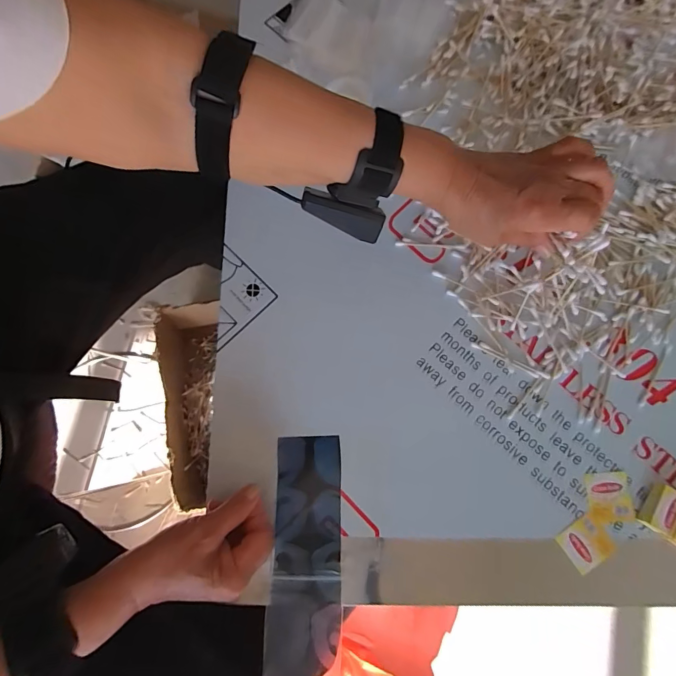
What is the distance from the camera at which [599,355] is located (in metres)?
0.398

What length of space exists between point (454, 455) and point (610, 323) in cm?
20.9

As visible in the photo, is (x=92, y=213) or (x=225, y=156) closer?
(x=225, y=156)

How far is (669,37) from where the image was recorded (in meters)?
0.456

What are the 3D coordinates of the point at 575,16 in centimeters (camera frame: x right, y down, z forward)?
(27.4, -37.1, 46.4)

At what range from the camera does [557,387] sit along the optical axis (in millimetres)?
395

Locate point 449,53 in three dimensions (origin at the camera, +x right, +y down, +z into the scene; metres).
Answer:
(0.127, -0.326, 0.460)

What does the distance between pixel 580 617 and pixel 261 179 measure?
98.8 cm

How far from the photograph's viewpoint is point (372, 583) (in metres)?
0.362

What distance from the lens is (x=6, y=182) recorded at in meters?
0.381

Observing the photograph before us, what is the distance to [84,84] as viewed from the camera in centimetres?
20.2

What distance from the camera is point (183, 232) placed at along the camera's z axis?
0.454 metres

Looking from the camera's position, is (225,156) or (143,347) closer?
(225,156)

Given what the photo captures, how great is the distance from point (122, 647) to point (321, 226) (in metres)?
0.420

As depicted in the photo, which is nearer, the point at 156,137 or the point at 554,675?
the point at 156,137

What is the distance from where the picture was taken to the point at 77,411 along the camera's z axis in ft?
2.747

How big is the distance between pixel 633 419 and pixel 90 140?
49.2 cm

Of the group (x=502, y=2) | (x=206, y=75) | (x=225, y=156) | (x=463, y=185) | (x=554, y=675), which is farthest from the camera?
(x=554, y=675)

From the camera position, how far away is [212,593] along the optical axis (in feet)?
0.988

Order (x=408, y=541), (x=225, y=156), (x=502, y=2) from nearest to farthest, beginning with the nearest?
(x=225, y=156) < (x=408, y=541) < (x=502, y=2)

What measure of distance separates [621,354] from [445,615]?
0.647 meters

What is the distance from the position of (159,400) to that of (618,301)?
80.5cm

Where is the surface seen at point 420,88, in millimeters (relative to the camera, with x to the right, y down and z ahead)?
(94, -285, 459)
